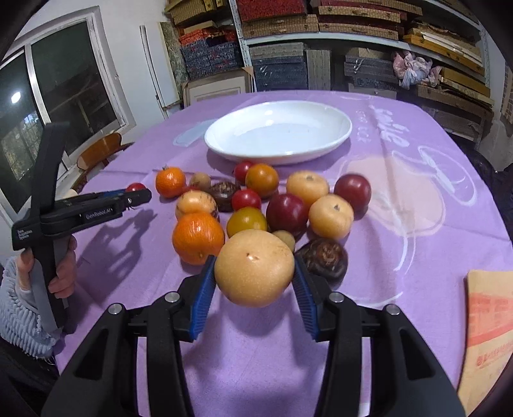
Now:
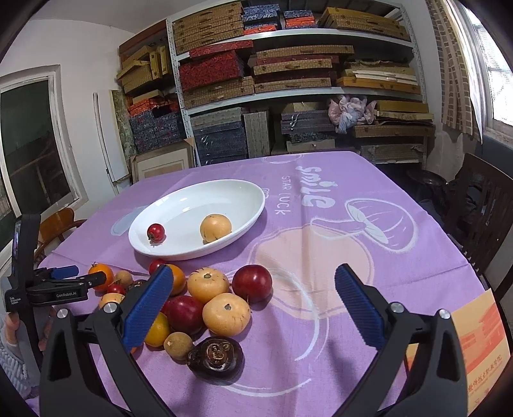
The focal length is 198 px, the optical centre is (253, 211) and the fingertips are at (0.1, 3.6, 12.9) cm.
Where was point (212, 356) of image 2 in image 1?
[323, 257]
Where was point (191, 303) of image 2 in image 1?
[297, 201]
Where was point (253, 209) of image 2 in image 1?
[340, 130]
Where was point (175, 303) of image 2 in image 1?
[279, 200]
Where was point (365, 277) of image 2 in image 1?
[439, 214]
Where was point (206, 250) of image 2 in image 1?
[296, 157]
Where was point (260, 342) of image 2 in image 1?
[359, 250]
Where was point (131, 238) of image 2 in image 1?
[209, 142]
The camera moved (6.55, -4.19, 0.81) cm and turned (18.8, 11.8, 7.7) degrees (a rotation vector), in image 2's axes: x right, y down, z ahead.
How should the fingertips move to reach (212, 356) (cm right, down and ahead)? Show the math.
Match in image 1: (323, 257)
Lens distortion: too large to triangulate
Estimated depth ~ 12.4 cm
Right of the camera ~ -3.2 cm
Down from the camera ~ 11.6 cm
Offset = (right, down, depth) - fingertips = (-3.2, 11.6, 12.4) - (0.1, 3.6, 12.9) = (-3.3, 8.0, -0.5) cm
Would the fingertips close on that exact spot? no
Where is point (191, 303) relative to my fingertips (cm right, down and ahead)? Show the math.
Match in image 1: (297, 201)
Lens distortion: too large to triangulate
Estimated depth ~ 16.5 cm
Right of the camera ~ -5.8 cm
Down from the camera ~ 8.7 cm
Offset = (right, down, depth) - fingertips = (-5.8, 8.7, 16.5) - (0.1, 3.6, 12.9) = (-5.9, 5.1, 3.6) cm
Would the fingertips close on that exact spot? no
